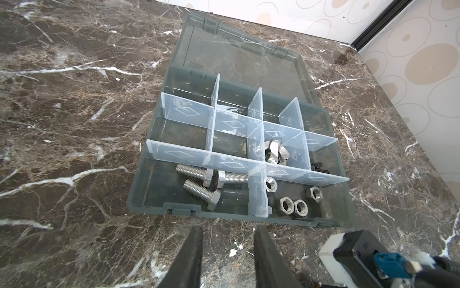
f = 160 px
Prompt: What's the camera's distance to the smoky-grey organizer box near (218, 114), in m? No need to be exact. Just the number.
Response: 0.23

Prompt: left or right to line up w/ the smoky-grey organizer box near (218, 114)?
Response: left

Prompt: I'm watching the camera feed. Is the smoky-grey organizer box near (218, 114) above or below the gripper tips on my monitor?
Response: above

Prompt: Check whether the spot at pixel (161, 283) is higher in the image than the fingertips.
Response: no

